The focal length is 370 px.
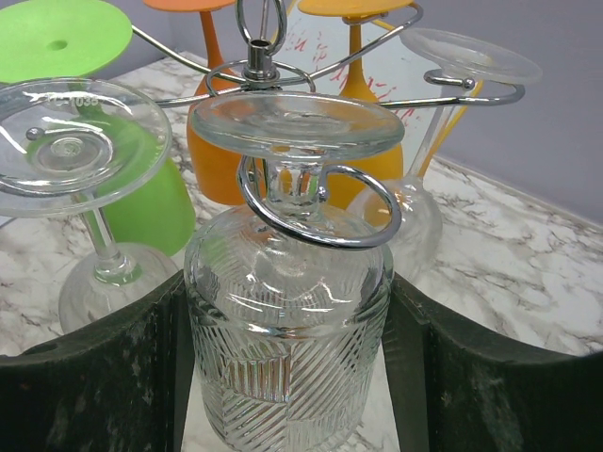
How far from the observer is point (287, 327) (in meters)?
0.098

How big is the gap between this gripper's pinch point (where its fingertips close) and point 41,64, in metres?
0.147

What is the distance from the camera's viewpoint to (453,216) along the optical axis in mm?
607

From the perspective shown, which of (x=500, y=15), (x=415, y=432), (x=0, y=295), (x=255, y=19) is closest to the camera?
(x=415, y=432)

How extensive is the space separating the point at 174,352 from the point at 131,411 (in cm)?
2.5

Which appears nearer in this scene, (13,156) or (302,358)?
(302,358)

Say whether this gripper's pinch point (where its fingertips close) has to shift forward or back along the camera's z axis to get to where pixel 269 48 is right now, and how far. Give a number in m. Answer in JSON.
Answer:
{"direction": "forward", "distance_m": 0.035}

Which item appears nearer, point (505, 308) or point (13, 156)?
point (13, 156)

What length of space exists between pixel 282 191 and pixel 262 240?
0.057 ft

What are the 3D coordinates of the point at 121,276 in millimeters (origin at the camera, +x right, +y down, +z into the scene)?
(-100, 26, 200)

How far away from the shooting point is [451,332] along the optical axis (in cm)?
8.0

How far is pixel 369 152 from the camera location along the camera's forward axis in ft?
0.301

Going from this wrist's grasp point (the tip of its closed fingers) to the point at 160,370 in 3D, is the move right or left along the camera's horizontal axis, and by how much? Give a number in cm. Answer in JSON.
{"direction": "left", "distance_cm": 3.1}

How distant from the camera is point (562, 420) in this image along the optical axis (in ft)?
0.139

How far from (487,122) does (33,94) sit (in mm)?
669

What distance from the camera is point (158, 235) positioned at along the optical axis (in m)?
0.269

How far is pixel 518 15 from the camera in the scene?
1.718 feet

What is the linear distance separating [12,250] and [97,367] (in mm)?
554

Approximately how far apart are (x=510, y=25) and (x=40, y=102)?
61.9 centimetres

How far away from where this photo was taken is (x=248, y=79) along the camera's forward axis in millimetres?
189

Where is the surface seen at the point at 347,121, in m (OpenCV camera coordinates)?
(0.012, -0.030, 0.102)

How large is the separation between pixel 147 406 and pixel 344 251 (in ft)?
0.210

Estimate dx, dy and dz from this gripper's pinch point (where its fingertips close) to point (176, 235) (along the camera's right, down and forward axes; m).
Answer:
(-0.093, -0.014, 0.137)

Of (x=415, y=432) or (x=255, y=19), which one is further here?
(x=255, y=19)

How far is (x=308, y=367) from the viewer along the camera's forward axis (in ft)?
0.344

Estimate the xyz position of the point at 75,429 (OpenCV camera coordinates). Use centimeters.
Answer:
(-4.0, 3.5, 6.4)

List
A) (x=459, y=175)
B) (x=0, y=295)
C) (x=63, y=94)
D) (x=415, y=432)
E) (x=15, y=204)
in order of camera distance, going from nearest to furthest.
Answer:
(x=415, y=432) → (x=15, y=204) → (x=63, y=94) → (x=0, y=295) → (x=459, y=175)
